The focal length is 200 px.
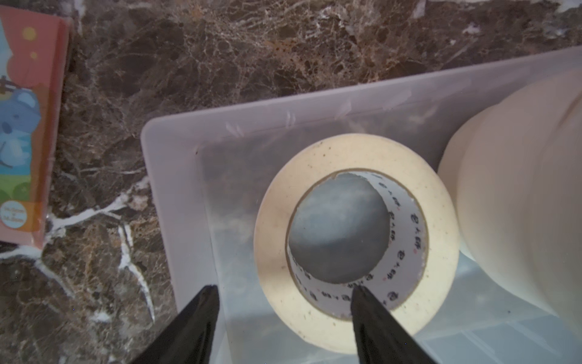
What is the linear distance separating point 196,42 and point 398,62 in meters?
0.145

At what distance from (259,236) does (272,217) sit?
0.012 m

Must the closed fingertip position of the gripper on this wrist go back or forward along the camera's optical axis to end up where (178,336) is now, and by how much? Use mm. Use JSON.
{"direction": "back", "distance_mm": 30}

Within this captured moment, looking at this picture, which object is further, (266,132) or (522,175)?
(266,132)

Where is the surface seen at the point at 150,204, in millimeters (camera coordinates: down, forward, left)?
(16, 147, 98)

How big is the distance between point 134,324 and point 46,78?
0.170 metres

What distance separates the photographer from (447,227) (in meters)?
0.111

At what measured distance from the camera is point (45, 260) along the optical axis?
147mm

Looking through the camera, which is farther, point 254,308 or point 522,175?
point 254,308

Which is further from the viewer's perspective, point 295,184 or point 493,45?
point 493,45

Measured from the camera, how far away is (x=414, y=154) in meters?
0.110

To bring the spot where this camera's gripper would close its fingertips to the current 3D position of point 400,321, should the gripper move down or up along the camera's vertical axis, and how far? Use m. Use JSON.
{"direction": "down", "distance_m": 0.023}

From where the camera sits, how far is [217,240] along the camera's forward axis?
14.8cm

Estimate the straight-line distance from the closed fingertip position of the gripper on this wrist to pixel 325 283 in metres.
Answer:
0.061

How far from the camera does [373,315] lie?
74 mm

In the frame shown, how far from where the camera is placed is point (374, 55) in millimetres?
146

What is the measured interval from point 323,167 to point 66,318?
8.32 inches

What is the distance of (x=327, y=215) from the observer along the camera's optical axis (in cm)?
14.7

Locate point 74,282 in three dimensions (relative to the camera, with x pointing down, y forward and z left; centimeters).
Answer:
(7.0, 14.8, 15.4)

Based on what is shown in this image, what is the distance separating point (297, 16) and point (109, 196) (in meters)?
0.180

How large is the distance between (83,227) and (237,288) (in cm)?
11.8

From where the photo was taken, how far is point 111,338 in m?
0.150

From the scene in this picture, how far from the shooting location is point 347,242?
149 mm

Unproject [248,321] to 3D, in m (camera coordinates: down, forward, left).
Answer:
(0.097, 0.150, 0.027)

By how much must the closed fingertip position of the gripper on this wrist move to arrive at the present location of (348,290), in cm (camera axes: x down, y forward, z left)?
(2.0, 4.4, -4.3)
